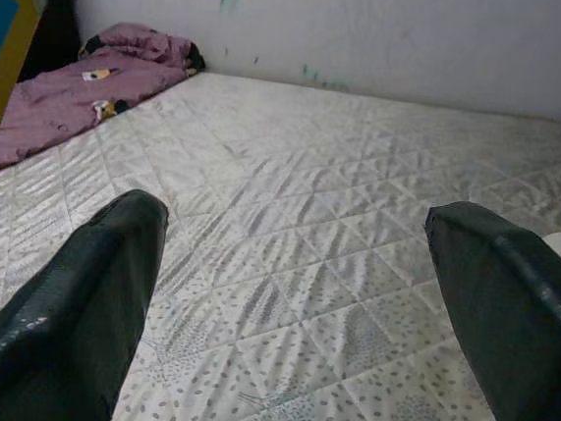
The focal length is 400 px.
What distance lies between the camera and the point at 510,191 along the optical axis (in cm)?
90.0

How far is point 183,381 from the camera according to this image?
494mm

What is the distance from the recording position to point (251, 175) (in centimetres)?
89.9

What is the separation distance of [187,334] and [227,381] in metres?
0.091

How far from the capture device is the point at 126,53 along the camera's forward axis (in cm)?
151.2

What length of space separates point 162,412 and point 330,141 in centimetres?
77.2

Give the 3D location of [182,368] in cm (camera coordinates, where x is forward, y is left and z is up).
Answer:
(50.7, 12.4, -20.0)

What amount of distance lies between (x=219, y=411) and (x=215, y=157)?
0.615m

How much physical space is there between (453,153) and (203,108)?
725 mm

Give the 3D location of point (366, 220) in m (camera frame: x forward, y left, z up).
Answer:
(0.784, -0.168, -0.019)

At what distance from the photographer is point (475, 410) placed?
492 mm

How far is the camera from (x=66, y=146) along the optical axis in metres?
0.982

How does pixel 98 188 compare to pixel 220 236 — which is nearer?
pixel 220 236

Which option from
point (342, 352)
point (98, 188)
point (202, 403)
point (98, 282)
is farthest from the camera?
point (98, 188)

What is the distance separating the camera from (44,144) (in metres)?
0.962

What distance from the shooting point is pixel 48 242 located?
688 mm

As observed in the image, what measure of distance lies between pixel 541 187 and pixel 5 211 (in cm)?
114.0

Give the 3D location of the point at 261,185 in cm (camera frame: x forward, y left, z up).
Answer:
(86.2, 4.1, 5.3)

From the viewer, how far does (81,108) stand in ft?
3.682

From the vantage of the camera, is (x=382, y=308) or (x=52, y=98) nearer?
(x=382, y=308)

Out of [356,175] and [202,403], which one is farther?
[356,175]

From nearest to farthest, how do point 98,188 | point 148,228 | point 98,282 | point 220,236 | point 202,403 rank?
point 98,282 → point 148,228 → point 202,403 → point 220,236 → point 98,188

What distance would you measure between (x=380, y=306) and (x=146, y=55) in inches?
51.53
